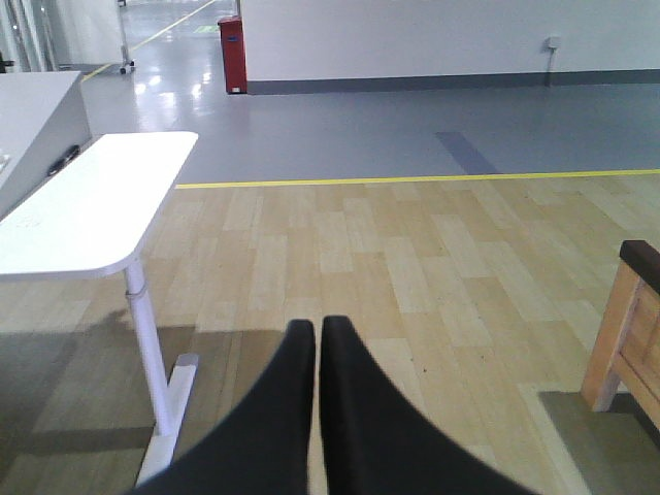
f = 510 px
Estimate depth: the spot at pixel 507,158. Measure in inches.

110.8 in

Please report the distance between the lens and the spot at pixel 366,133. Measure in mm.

3242 mm

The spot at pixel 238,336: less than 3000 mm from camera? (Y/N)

Y

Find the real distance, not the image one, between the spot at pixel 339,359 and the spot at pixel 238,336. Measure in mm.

1502 mm

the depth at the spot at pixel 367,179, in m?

2.596 m

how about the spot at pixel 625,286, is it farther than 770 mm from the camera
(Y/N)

Y

